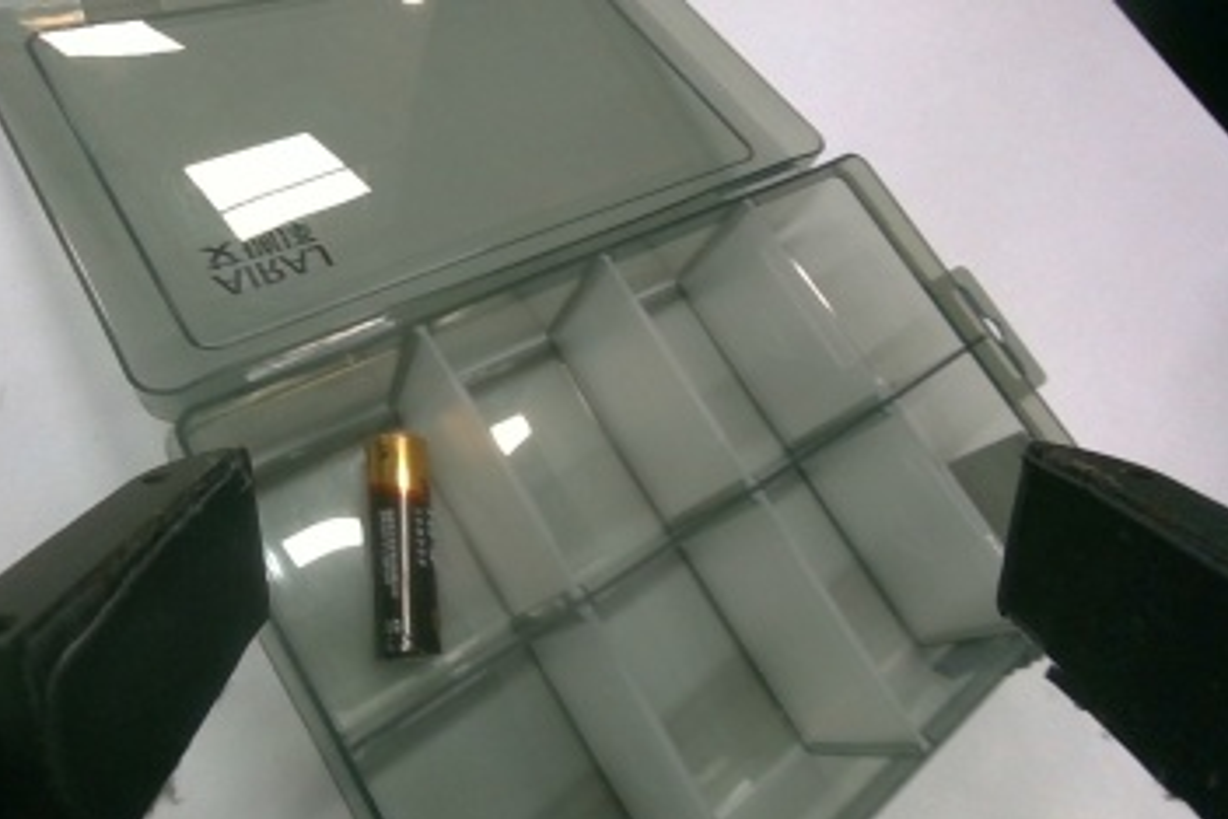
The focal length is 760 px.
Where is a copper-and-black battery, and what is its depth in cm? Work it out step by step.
Position in the image: (400, 512)
Opposite edges: (393, 436), (409, 655)
Size in pixels = √((409 − 393)² + (655 − 436)²) = 220 px
Physical size ≈ 4.7 cm
Depth = focal length × physical size / size in pixels = 760 × 4.7 / 220 = 16.2 cm
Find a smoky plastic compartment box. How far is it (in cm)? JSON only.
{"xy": [456, 218], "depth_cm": 21.3}
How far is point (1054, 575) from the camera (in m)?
0.08
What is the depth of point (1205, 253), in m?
0.34
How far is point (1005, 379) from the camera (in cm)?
21.1
